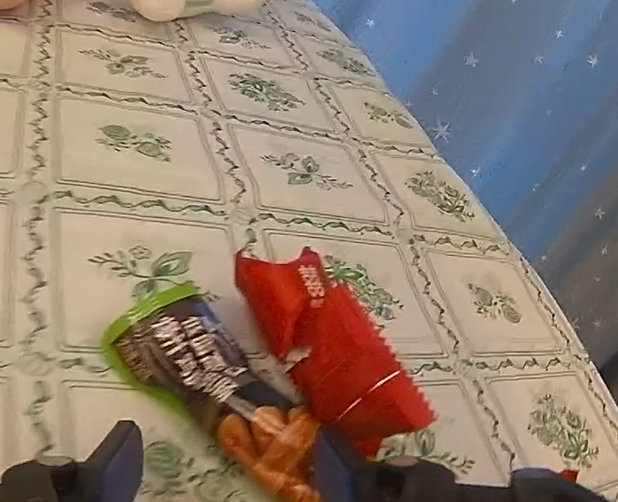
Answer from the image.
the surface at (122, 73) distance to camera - 0.344m
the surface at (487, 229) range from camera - 0.402m
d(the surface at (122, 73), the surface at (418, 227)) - 0.200m
